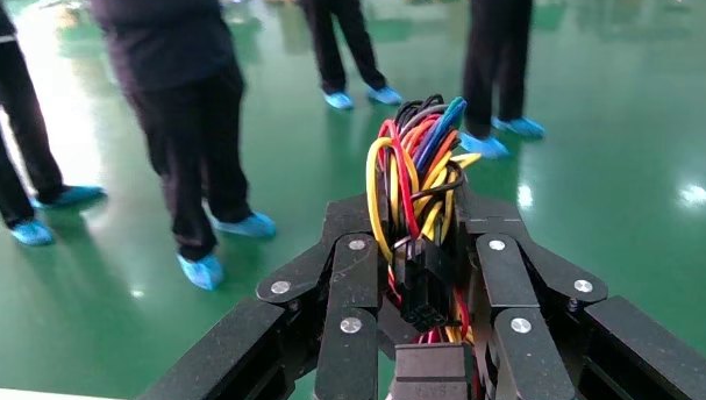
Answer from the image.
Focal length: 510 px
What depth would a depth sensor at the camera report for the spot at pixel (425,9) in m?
5.33 meters
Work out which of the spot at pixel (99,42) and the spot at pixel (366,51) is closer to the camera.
the spot at pixel (366,51)
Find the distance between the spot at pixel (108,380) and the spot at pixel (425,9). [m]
4.77 meters
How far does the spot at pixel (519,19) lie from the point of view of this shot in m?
2.36 meters
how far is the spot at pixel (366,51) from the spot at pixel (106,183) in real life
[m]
1.66 meters
